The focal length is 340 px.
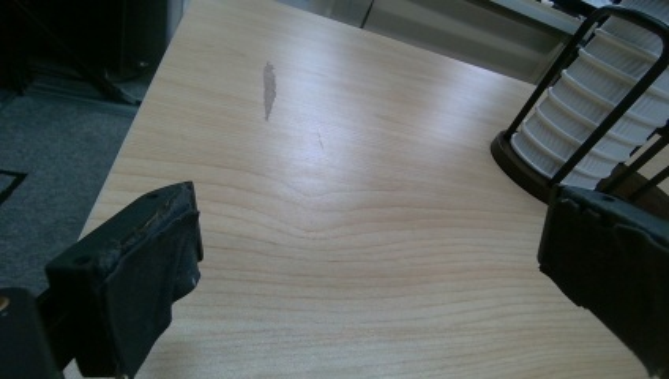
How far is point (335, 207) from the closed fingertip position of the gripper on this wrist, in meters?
0.073

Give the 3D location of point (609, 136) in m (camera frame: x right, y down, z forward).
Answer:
(0.197, -0.038, 0.243)

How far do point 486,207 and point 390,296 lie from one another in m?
0.121

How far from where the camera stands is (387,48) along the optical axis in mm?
449

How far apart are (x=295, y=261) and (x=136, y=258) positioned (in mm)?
91

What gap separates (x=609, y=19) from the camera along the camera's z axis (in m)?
0.235

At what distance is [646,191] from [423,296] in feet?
0.905

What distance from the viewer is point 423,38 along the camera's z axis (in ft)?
5.191

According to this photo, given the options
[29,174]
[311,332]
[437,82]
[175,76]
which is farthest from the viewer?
[29,174]

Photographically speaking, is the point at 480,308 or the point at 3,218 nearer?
the point at 480,308

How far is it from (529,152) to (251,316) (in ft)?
0.855

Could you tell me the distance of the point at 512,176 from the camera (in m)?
0.280

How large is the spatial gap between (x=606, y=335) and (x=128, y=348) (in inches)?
8.72

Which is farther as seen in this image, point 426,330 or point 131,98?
point 131,98

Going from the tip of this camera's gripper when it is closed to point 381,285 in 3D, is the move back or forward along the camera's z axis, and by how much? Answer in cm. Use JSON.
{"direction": "forward", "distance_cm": 4.3}

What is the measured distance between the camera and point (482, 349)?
0.146m

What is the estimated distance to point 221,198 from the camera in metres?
0.162

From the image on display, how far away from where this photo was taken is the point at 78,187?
2.948ft

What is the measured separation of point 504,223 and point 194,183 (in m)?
0.192

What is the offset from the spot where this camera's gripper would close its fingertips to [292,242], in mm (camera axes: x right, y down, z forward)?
(-29, 22, 45)

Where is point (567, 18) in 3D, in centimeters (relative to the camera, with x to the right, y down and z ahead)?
(107.7, -79.5, 157.2)

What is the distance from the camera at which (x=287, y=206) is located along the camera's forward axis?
173mm

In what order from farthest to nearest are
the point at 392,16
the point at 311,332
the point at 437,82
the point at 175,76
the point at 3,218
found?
the point at 392,16
the point at 3,218
the point at 437,82
the point at 175,76
the point at 311,332

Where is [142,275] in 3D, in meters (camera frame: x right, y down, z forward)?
(-0.036, 0.016, 0.064)

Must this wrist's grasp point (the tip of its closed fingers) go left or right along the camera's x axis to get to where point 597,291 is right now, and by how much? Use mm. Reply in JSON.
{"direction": "right", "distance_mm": 47}

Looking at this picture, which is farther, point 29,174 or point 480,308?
point 29,174

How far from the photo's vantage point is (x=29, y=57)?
3.502 feet
